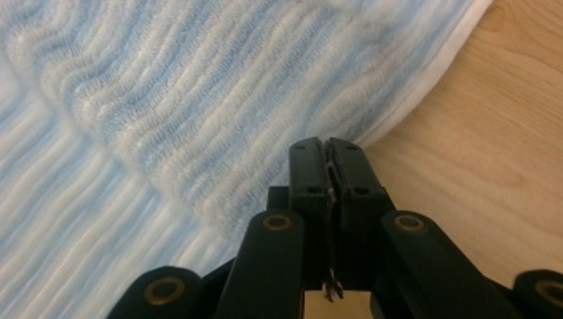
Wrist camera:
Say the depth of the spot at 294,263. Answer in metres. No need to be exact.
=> 0.06 m
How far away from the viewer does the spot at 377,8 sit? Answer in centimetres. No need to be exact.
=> 15 cm
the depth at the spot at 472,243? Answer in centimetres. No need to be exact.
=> 13 cm
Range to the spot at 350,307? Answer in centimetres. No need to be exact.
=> 13 cm
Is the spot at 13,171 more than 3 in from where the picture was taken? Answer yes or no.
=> yes
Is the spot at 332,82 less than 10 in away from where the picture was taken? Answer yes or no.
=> yes
